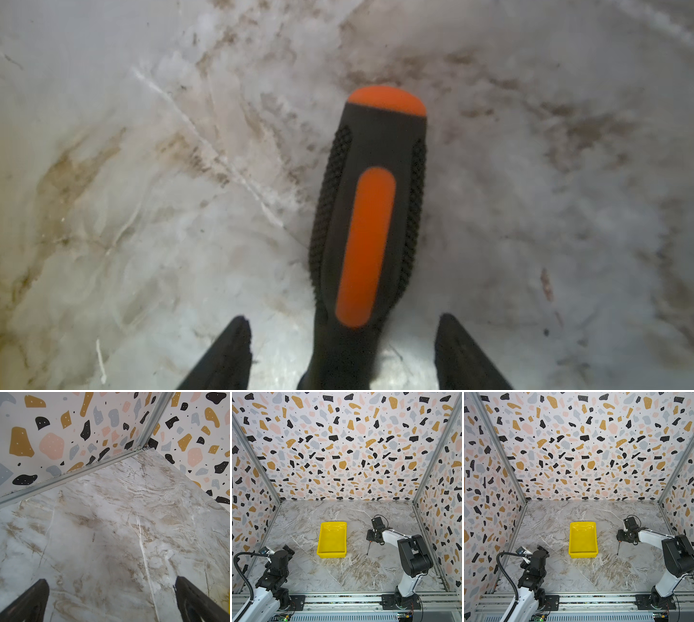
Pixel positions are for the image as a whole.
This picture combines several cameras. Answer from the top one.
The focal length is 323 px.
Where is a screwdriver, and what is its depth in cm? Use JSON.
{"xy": [369, 222], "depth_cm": 7.9}
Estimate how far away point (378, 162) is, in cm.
7.9
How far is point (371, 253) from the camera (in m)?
0.079
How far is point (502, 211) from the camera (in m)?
0.100
